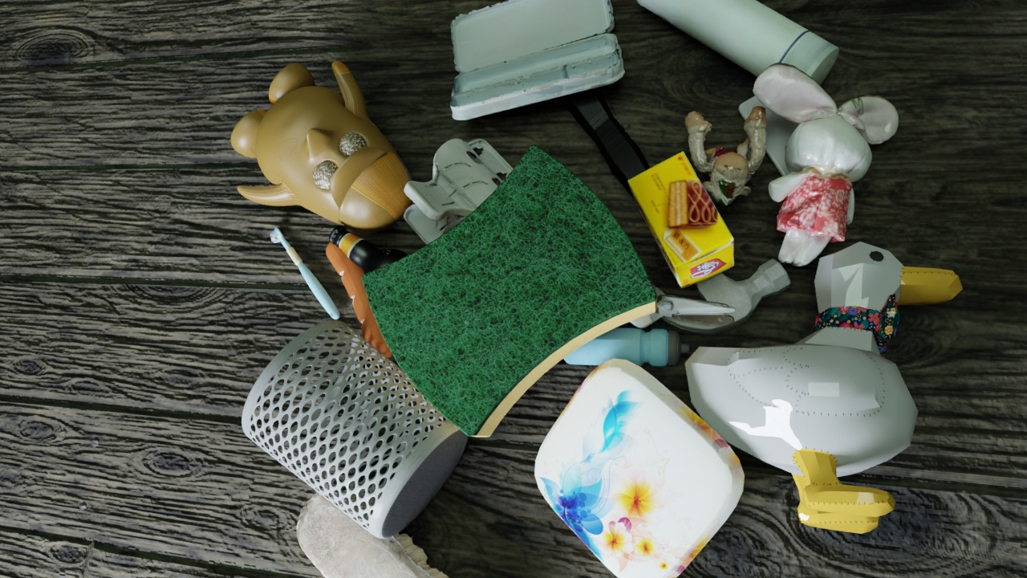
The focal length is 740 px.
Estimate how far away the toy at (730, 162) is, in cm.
77.2
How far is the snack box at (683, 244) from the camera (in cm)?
73.0
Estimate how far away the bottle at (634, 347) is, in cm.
77.5
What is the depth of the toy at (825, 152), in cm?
73.6
